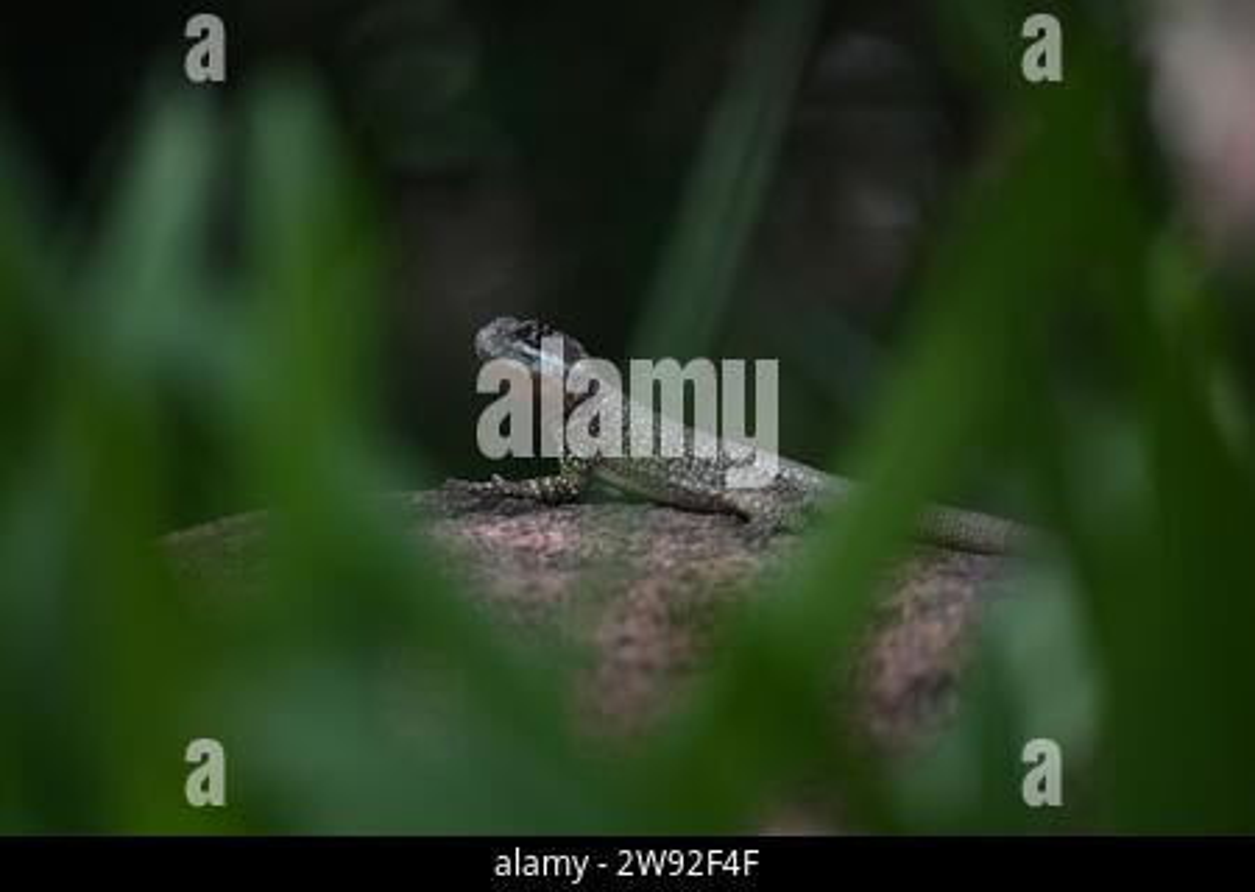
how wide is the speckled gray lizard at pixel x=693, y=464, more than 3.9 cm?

No.

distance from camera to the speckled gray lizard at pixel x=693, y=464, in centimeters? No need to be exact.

93

